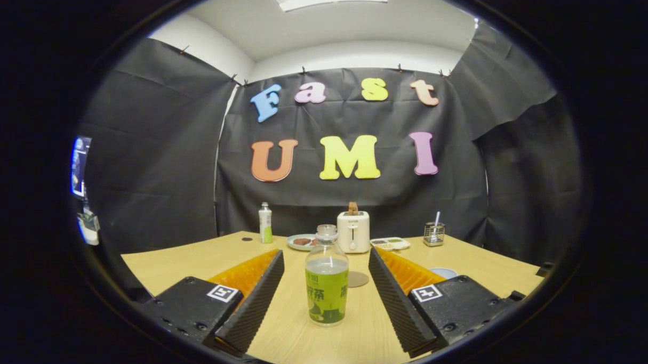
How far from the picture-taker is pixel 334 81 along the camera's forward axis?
1.046m

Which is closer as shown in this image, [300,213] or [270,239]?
[270,239]

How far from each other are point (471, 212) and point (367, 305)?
0.976 meters

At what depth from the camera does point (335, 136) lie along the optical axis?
39.17 inches

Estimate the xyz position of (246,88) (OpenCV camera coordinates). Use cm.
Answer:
(-65.5, -88.9, 111.2)

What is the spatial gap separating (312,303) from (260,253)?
0.433 m

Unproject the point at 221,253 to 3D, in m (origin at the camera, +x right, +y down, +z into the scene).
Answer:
(-0.362, 0.285, 0.469)

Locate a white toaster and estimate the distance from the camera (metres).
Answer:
(353, 231), 0.583 metres

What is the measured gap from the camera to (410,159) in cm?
88.5

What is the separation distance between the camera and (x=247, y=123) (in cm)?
105.2

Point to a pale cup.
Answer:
(445, 272)

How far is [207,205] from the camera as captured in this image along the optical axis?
2.789 ft

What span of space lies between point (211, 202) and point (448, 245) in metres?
1.273

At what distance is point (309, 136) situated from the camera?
1017 millimetres

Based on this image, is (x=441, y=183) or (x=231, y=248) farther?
(x=441, y=183)

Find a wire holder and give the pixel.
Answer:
[434,234]

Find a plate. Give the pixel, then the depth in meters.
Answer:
[292, 244], 0.624 meters

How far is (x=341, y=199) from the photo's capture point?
2.999ft

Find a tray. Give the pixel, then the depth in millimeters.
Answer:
(390, 243), 630 millimeters

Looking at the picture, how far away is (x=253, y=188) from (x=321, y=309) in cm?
90.1

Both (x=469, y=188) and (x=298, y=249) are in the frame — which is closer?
(x=298, y=249)

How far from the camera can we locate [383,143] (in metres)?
0.941

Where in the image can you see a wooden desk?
(479, 261)
